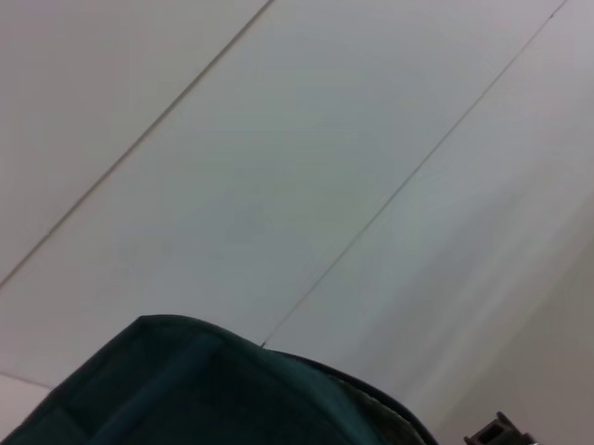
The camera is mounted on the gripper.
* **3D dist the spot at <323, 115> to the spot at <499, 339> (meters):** 1.14
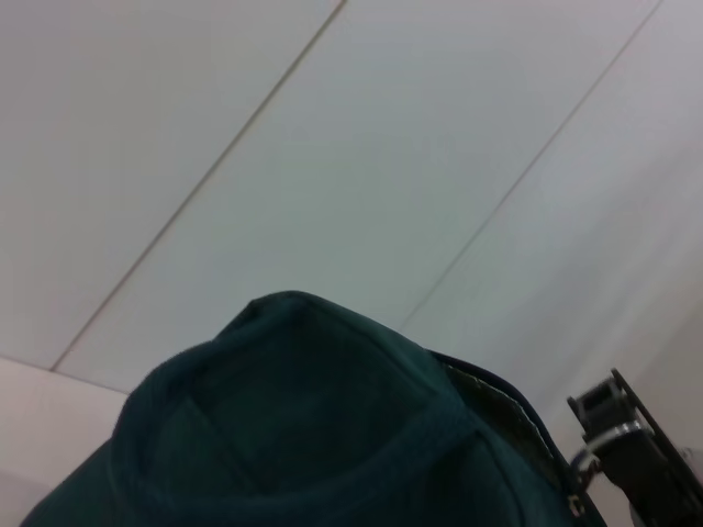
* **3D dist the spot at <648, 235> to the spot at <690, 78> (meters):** 0.31
